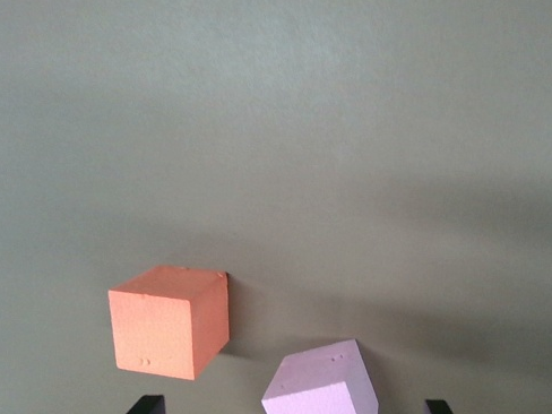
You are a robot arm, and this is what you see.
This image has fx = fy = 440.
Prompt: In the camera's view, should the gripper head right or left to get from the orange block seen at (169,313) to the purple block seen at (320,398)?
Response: right

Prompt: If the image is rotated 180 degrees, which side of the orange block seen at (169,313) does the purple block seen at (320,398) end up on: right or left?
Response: left

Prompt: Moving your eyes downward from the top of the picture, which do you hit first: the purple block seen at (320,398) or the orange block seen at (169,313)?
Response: the orange block

